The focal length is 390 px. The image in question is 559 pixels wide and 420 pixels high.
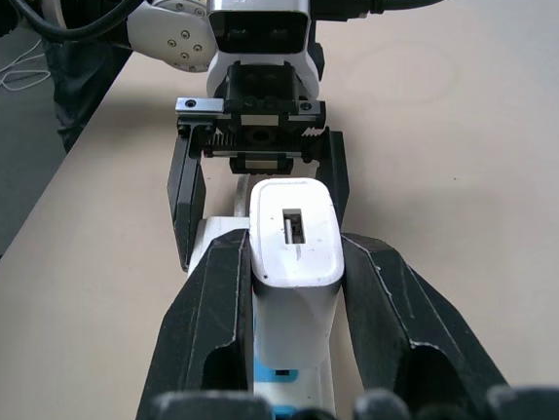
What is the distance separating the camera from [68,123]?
0.917 meters

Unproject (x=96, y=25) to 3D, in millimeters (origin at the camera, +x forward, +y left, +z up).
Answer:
(164, 81, 82)

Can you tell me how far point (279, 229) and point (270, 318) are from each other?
0.87 inches

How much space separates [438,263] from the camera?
8.21 inches

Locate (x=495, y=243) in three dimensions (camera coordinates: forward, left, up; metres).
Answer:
(0.222, -0.122, -0.019)

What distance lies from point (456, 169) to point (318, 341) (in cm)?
20.5

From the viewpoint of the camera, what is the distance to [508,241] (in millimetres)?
224

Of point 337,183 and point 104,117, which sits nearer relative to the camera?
point 337,183

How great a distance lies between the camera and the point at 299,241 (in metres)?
0.098

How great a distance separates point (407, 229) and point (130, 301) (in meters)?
0.154

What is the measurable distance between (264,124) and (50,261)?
133 mm

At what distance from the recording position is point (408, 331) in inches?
2.46

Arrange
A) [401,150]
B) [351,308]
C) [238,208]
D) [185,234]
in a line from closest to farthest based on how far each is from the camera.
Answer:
1. [351,308]
2. [185,234]
3. [238,208]
4. [401,150]

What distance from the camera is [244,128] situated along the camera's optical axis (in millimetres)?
194

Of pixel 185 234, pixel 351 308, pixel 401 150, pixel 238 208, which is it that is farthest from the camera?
pixel 401 150

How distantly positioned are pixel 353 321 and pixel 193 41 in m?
0.217

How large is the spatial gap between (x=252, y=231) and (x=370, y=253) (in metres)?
0.030

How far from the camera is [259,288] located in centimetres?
8.9

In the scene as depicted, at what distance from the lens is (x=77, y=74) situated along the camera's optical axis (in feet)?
2.747

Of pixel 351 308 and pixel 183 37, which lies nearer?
pixel 351 308

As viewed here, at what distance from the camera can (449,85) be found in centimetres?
35.3

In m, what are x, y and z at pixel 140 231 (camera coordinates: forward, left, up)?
(0.212, 0.077, -0.012)

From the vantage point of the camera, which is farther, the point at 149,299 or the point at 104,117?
the point at 104,117
